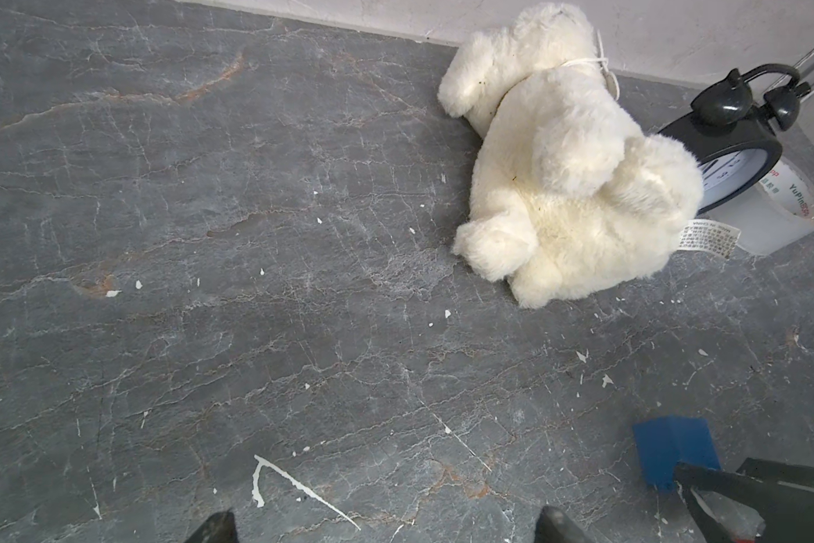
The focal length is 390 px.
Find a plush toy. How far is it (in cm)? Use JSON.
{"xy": [586, 192], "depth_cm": 22.6}
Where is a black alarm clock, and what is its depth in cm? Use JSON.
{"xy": [725, 131], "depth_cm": 30.1}
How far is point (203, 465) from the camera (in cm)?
21.3
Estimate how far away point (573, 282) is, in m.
0.289
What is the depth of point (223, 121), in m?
0.308
